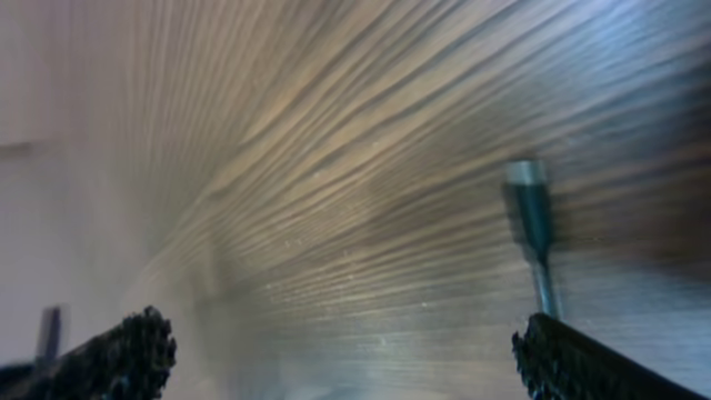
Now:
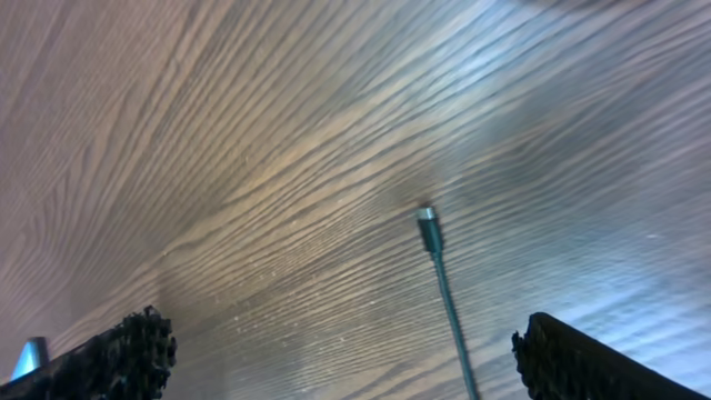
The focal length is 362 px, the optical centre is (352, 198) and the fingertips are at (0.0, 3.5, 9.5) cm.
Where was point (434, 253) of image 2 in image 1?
[533, 250]
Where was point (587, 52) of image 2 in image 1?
out of view
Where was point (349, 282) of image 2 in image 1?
[392, 270]
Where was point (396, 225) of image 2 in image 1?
[465, 189]
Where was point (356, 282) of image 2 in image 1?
[402, 271]
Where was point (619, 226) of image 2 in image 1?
out of view
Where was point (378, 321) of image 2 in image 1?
[433, 332]
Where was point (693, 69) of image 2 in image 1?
out of view
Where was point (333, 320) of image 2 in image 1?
[373, 315]
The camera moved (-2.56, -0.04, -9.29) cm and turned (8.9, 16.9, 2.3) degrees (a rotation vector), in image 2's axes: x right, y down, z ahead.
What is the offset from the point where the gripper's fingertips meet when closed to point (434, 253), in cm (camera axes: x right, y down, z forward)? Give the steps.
Match in image 1: (533, 250)
Lens distortion: small
Corrected for the turn = (533, 250) rotated by (-8.9, -16.9, -2.3) degrees = (420, 297)
Disparity in y = 297 - 253 = 44 px
Pixels from centre = 297 - 198 = 99 px
Depth = (focal length * move down - pixels from centre * move ahead) / disparity = (362 * (-0.04) - 99 * (-9.29)) / 44 = (-14.48 - (-919.71)) / 44 = 905.23 / 44 = 20.6 cm
Right of the camera = (x - centre x) * depth / focal length = (434 - 352) * 20.6 / 362 = 4.7 cm
Down from the camera = (y - centre y) * depth / focal length = (253 - 198) * 20.6 / 362 = 3.1 cm
From the fingertips = (right, down, depth) - fingertips = (4.7, 3.1, 20.6) - (0.0, 3.5, 9.5) = (4.7, -0.4, 11.1) cm
Between the fingers? no
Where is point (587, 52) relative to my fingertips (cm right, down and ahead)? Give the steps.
Match in image 1: out of view, so can't triangulate
Estimated depth ≈ 16.4 cm
Right of the camera ≈ 10.8 cm
Down from the camera ≈ -6.7 cm
From the fingertips = (right, down, depth) - fingertips = (10.8, -6.7, 16.4) - (0.0, 3.5, 9.5) = (10.8, -10.2, 6.9) cm
Between the fingers? no
